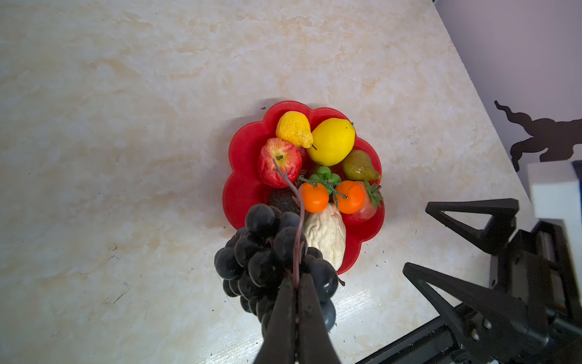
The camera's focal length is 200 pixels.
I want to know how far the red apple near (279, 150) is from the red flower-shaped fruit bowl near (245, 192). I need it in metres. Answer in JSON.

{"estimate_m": 0.076}

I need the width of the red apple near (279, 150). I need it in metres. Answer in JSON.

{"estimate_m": 0.061}

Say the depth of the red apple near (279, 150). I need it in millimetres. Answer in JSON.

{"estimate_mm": 288}

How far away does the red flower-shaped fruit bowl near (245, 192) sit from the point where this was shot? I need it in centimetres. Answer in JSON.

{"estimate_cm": 29.8}

